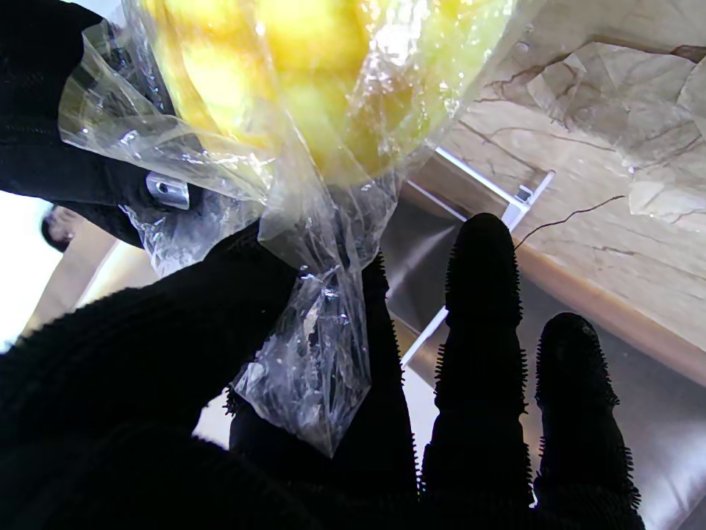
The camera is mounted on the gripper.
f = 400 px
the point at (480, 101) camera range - 249 millimeters
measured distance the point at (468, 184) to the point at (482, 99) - 195 millimeters
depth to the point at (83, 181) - 152 millimeters
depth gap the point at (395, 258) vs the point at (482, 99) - 345 millimeters
